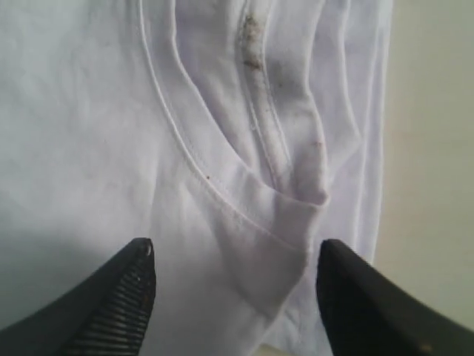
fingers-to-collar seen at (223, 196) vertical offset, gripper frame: 0.3 centimeters up
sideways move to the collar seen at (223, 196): 0.4 centimeters to the left
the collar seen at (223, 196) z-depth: 15.9 centimeters
